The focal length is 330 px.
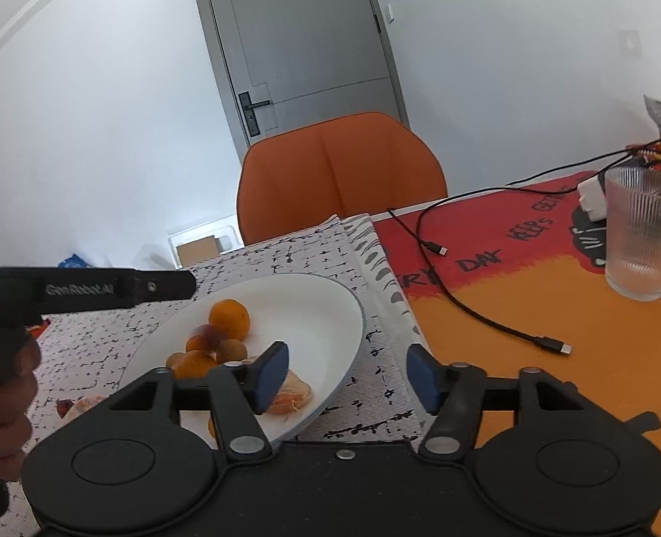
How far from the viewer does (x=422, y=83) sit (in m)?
1.246

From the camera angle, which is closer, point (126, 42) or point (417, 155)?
point (417, 155)

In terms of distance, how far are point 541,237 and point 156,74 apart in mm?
1828

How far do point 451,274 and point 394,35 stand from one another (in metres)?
1.517

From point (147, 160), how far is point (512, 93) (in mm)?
1698

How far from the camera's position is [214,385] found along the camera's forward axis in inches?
3.17

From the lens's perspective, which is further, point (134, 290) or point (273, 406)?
point (273, 406)

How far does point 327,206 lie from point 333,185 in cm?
5.7

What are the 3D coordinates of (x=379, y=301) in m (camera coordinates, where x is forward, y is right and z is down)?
(0.290, 0.043, 0.029)

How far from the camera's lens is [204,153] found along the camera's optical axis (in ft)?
5.147

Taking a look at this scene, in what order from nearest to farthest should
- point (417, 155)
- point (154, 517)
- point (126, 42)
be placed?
point (154, 517) < point (417, 155) < point (126, 42)

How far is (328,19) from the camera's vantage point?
1.330 metres

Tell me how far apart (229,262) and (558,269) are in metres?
0.433

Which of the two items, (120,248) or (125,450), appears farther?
(120,248)

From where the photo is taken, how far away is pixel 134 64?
1.297m

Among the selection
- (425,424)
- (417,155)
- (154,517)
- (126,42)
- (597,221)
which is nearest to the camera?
(154,517)

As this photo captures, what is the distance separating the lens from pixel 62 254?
1.661m

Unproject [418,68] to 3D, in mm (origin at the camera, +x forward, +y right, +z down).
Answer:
(1208, 370, -862)

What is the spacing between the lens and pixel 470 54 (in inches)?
31.74

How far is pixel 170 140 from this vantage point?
1513 mm

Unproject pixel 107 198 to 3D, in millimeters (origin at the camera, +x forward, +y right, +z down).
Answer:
(1582, -1295, -404)

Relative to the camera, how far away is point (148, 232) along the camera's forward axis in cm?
170.0

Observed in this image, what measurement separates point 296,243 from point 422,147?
430mm
